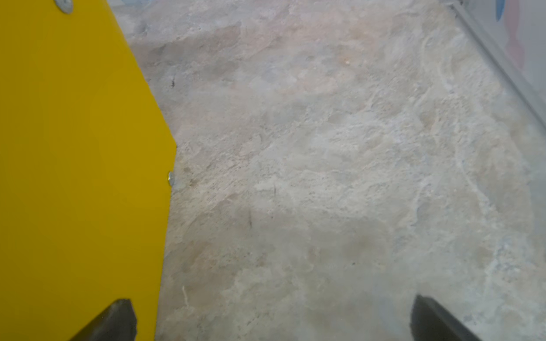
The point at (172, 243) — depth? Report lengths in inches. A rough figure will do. 8 in.
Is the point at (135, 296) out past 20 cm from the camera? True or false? False.
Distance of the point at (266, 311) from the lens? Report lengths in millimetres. 182 mm.
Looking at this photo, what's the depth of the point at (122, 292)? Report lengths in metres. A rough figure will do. 0.15 m.
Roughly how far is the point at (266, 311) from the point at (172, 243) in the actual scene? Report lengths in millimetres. 77 mm.
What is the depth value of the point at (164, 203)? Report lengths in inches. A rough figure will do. 8 in.
